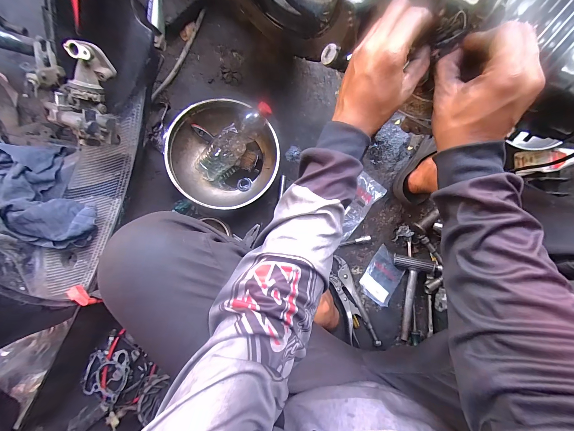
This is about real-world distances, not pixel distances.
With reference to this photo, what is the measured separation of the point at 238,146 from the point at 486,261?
49.4 centimetres

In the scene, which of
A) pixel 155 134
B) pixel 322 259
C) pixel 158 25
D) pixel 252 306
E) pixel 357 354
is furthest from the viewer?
pixel 155 134

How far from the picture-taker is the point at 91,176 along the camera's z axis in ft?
1.72

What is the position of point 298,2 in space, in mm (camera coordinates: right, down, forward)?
(22, -399, 465)

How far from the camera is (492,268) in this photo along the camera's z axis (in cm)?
24.3

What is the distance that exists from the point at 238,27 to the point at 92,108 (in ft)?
1.49

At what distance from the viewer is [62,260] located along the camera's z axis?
516 mm

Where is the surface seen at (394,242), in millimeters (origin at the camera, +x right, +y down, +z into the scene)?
(298, 76, 688)

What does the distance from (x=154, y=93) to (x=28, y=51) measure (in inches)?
9.68

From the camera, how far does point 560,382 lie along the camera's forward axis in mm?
197

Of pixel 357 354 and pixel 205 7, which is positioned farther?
pixel 205 7

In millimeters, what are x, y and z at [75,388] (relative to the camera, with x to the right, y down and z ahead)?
(-493, 403, 579)

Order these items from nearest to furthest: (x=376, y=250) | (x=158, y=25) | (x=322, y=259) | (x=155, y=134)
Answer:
1. (x=322, y=259)
2. (x=158, y=25)
3. (x=155, y=134)
4. (x=376, y=250)

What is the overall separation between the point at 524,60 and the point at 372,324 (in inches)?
23.69

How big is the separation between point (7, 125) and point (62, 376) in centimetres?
55.2

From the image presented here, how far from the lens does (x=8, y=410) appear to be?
1.955 feet

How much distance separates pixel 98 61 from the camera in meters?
0.39

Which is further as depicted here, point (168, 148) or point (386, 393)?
point (168, 148)

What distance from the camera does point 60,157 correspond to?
0.54 meters

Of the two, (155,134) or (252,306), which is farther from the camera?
(155,134)

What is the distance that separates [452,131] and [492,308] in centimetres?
17.8

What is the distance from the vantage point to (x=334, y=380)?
13.94 inches

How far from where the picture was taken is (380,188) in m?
0.65
